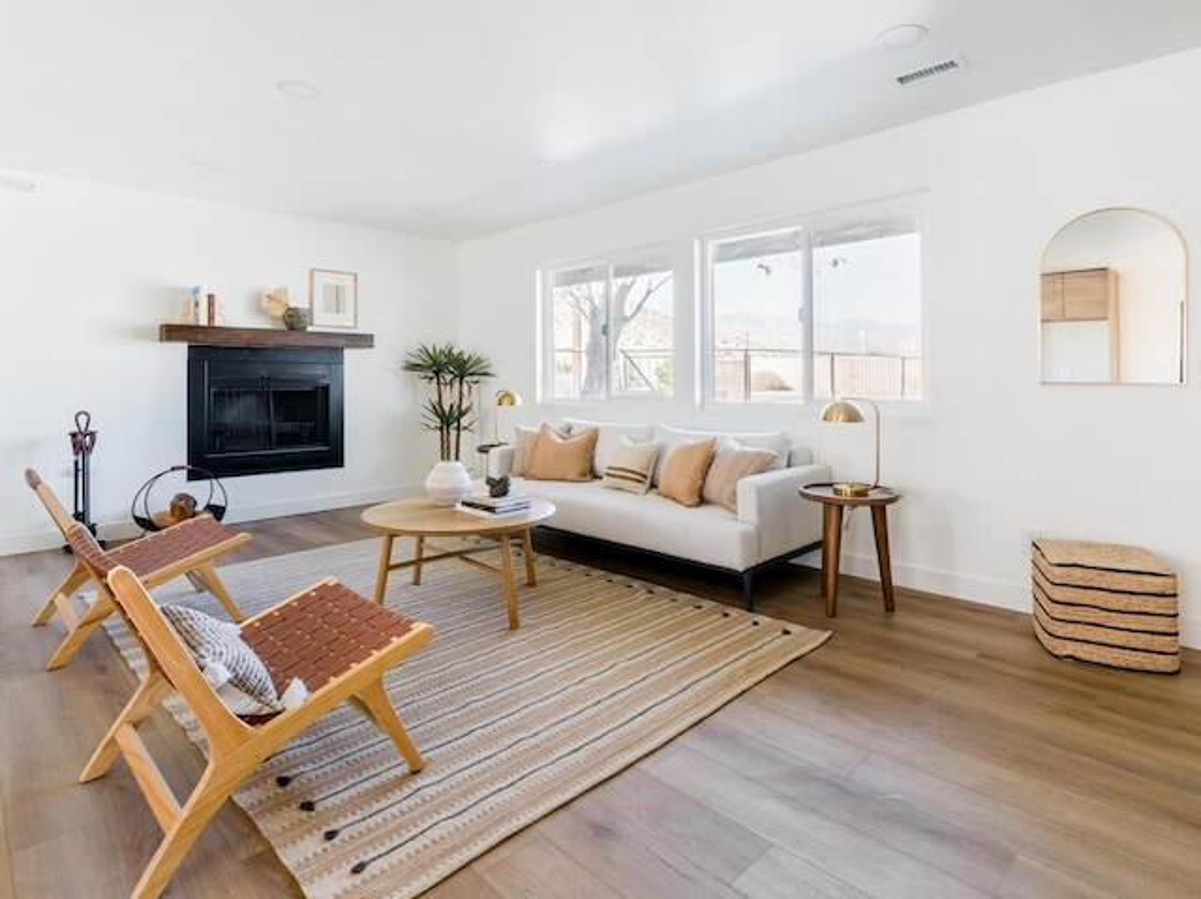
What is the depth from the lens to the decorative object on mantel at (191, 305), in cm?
500.8
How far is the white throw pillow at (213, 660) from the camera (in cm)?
172.2
